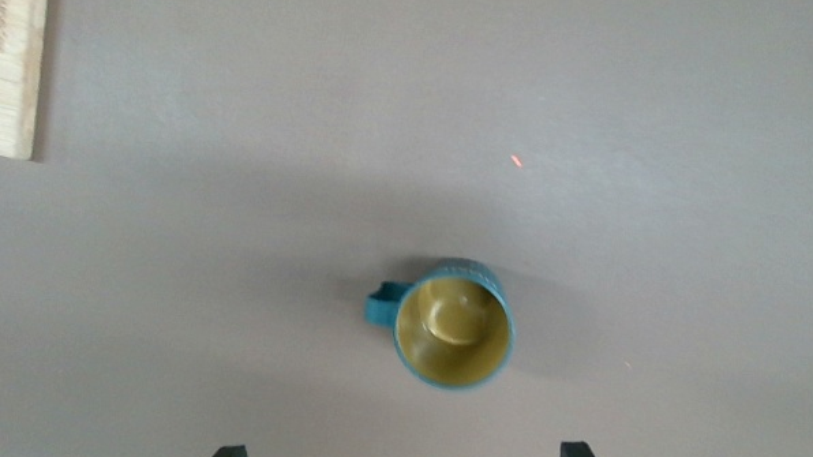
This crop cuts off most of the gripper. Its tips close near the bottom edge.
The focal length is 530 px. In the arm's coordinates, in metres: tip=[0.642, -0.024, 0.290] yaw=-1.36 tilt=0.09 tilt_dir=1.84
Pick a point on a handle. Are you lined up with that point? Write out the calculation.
Handle: pixel (383, 304)
Spot straight below the gripper: (454, 290)
Gap right in the picture ≈ -0.046 m
Gap up in the picture ≈ 0.003 m
Picture right, in the arm's axes = (cos(yaw), sin(yaw)) = (cos(-1.36), sin(-1.36)) = (0.209, -0.978)
Picture up, in the arm's axes = (-sin(yaw), cos(yaw)) = (0.978, 0.209)
Move = gap right · picture right + gap up · picture up = -0.046 · (0.209, -0.978) + 0.003 · (0.978, 0.209) = (-0.007, 0.046) m
Target = tip + move = (0.642, -0.024) + (-0.007, 0.046) = (0.635, 0.022) m
Length of the move = √((-0.007)² + 0.046²) = 0.047 m
Lined up (within 0.02 m)? 0.047 ≥ 0.02, so no
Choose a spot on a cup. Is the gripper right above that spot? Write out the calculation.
Cup: pixel (450, 318)
Spot straight below the gripper: (454, 290)
Gap right in the picture ≈ -0.003 m
Gap up in the picture ≈ -0.024 m
Picture right, in the arm's axes = (cos(yaw), sin(yaw)) = (cos(-1.36), sin(-1.36)) = (0.209, -0.978)
Picture up, in the arm's axes = (-sin(yaw), cos(yaw)) = (0.978, 0.209)
Move = gap right · picture right + gap up · picture up = -0.003 · (0.209, -0.978) + (-0.024) · (0.978, 0.209) = (-0.024, -0.002) m
Target = tip + move = (0.642, -0.024) + (-0.024, -0.002) = (0.618, -0.026) m
Length of the move = √((-0.024)² + (-0.002)²) = 0.024 m
Lined up (within 0.02 m)? 0.024 ≥ 0.02, so no
